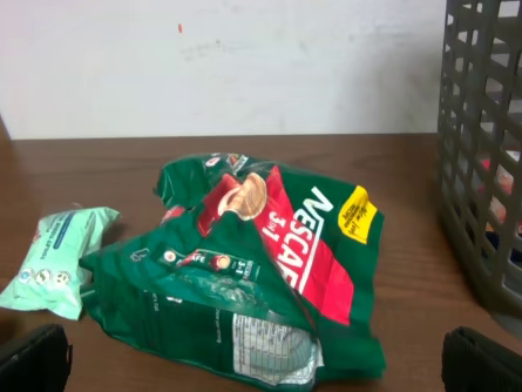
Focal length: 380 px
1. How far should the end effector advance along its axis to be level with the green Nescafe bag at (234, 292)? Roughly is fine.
The green Nescafe bag at (234, 292) is 12 centimetres ahead.
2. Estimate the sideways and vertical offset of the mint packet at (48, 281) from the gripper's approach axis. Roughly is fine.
The sideways and vertical offset from the gripper's axis to the mint packet at (48, 281) is 18 centimetres to the left and 12 centimetres down.
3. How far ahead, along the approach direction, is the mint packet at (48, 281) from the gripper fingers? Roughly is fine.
About 20 centimetres.
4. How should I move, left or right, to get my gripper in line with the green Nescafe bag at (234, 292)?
For the green Nescafe bag at (234, 292), it's left.
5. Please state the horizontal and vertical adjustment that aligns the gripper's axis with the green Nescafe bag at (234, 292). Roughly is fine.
In the gripper's own frame, pointing the fingers straight at the green Nescafe bag at (234, 292) calls for a shift of 1 centimetre to the left and 7 centimetres down.
